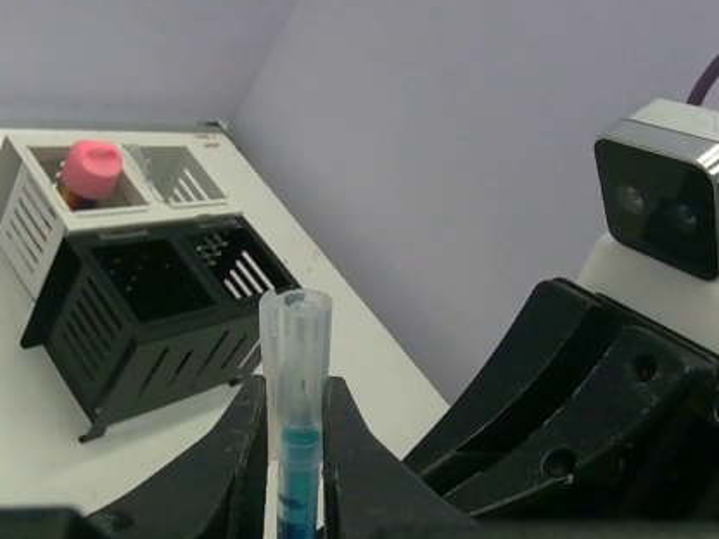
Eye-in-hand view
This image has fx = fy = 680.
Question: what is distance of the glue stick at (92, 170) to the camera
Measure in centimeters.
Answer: It's roughly 53.2 cm from the lens.

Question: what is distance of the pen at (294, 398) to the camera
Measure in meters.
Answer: 0.139 m.

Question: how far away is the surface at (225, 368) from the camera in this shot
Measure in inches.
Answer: Roughly 23.7 in.

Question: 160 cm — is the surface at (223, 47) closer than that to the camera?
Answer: Yes.

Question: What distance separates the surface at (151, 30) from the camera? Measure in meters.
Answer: I'd say 0.833 m.

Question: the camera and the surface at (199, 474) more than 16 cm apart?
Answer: No.

